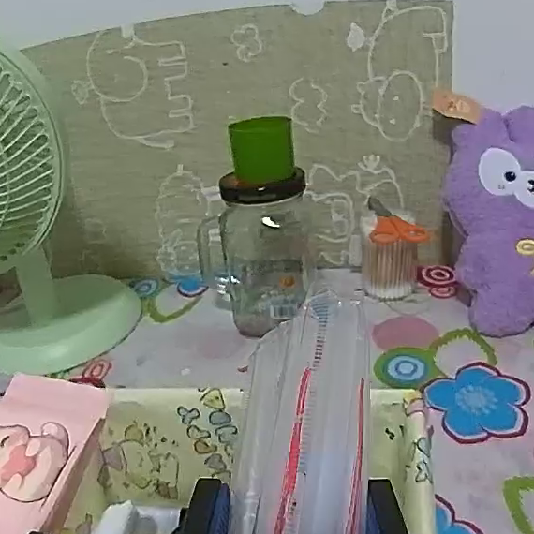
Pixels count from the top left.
If the green lid gets picked up only if it is not closer to the camera than the pink pack, does the green lid get picked up?

yes

For a close-range photo scan at the same distance, which of the green lid or the purple plush toy would take more shots to cover completely?

the purple plush toy

In which direction, left or right, would the purple plush toy travel across the frame if it were taken away from the middle?

right

Would the green lid fit inside a box that only just holds the purple plush toy?

yes

If someone behind the camera can't find the pink pack, should I say check to the left or right of the green lid?

left

To centre the purple plush toy in the photo, should the purple plush toy be slid right or left, as seen from the camera?

left

